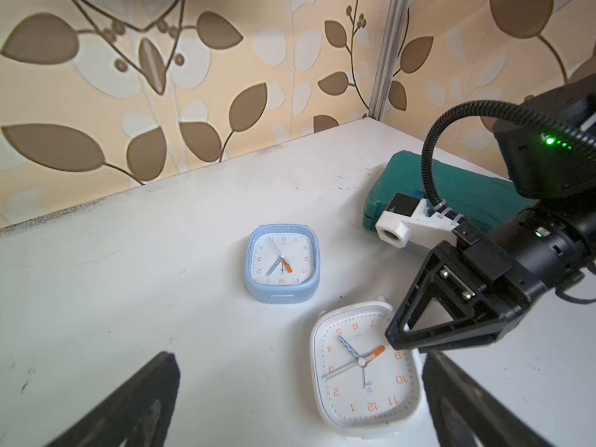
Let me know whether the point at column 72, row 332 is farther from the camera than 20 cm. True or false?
True
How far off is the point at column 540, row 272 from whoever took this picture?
Roughly 16.1 cm
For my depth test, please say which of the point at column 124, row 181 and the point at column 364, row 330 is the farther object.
The point at column 124, row 181
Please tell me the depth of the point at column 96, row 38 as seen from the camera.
Roughly 36.0 cm
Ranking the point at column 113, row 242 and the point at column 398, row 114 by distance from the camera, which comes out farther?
The point at column 398, row 114
